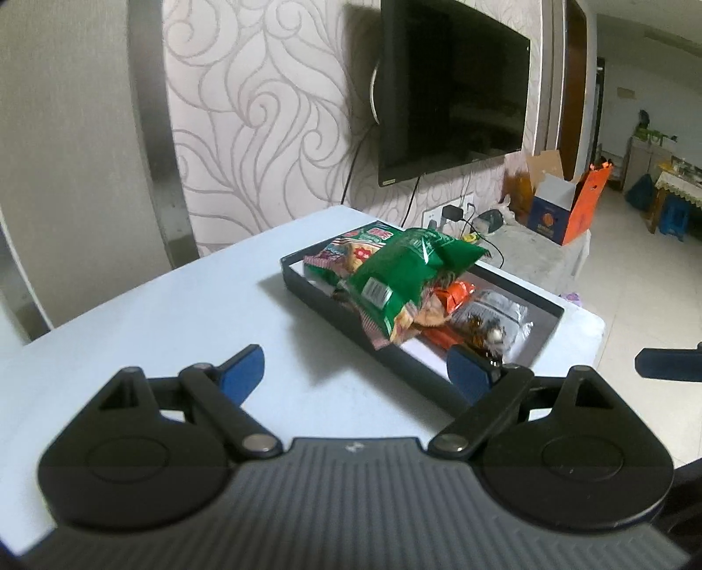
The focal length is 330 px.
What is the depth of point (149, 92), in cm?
36.1
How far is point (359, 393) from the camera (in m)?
0.275
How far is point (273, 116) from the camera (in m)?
0.588
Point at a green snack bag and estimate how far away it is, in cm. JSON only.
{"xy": [388, 287], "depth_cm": 25.5}
